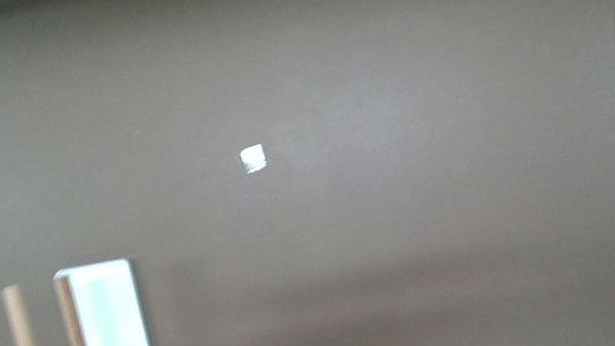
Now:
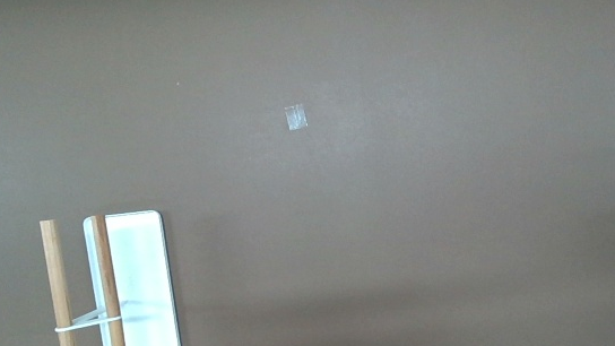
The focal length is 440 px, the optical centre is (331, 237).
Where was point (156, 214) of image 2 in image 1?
[126, 262]
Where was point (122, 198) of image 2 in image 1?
[91, 249]
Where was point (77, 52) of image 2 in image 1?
[35, 109]
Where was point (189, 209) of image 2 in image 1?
[157, 256]
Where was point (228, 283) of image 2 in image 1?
[201, 325]
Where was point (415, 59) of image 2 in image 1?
[367, 92]
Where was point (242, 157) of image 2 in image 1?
[204, 201]
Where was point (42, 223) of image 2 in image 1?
[6, 289]
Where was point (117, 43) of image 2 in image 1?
[73, 98]
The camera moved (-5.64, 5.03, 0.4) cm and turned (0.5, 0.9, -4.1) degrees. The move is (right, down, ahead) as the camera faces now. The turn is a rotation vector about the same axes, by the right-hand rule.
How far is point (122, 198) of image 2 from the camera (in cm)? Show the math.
Match in image 1: (91, 249)
Lens distortion: small
Corrected for the turn = (91, 249) rotated by (-0.5, -0.9, 4.1) degrees = (82, 235)
Disparity in x = 82 - 122 = -40 px
Pixels from centre = 82 - 331 = -249 px
Depth = (focal length × move right - pixels from centre × move ahead) / disparity = (440 × (-5.64) - (-249) × 0.4) / (-40) = (-2481.6 - (-99.6)) / (-40) = -2382 / (-40) = 59.5 cm
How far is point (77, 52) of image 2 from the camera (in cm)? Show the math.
Match in image 1: (35, 109)
Lens distortion: small
Corrected for the turn = (35, 109) rotated by (-0.5, -0.9, 4.1) degrees = (36, 91)
Disparity in x = 36 - 77 = -41 px
Pixels from centre = 36 - 331 = -295 px
Depth = (focal length × move right - pixels from centre × move ahead) / disparity = (440 × (-5.64) - (-295) × 0.4) / (-41) = (-2481.6 - (-118)) / (-41) = -2363.6 / (-41) = 57.6 cm
